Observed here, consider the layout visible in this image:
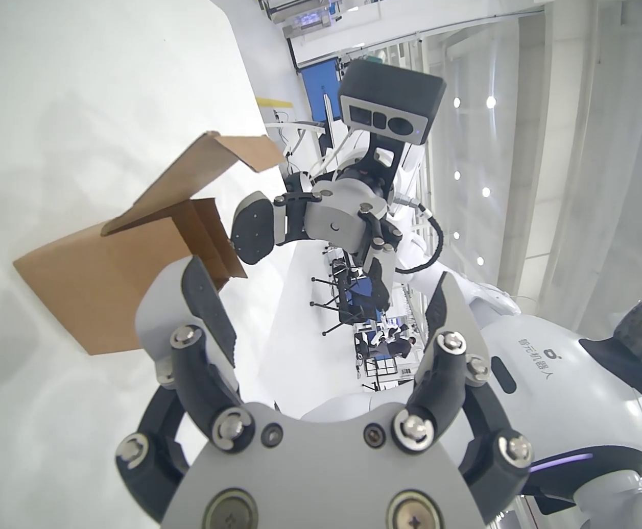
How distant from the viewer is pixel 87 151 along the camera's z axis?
0.630 ft

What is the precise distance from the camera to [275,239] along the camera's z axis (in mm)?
217

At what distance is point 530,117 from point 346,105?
5.17 metres

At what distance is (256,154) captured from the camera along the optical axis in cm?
12.3

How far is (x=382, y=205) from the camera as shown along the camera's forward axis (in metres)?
0.22

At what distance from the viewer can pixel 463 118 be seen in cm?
479.3

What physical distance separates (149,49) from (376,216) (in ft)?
1.15

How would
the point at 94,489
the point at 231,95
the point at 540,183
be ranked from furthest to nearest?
the point at 540,183
the point at 231,95
the point at 94,489

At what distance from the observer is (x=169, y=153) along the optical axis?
0.29 m

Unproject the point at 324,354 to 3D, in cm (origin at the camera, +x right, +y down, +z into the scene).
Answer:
(5.2, 120.5, 325.9)

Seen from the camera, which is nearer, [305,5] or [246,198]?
[246,198]

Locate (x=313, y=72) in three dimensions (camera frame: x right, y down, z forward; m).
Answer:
(-0.168, -3.973, 4.881)

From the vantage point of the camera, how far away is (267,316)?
474 millimetres

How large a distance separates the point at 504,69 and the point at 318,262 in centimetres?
437.0

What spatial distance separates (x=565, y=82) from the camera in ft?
9.29

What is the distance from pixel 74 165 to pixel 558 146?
5.11 meters

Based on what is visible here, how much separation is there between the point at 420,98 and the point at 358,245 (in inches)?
4.46

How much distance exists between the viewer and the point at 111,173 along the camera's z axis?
0.694 ft

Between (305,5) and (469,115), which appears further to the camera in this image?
(469,115)

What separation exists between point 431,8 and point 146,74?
5.37 metres

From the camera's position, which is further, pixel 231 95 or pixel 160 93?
pixel 231 95

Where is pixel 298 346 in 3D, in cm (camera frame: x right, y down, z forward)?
(-22.9, 82.8, 246.7)

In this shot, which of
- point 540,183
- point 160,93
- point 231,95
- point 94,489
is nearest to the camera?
point 94,489
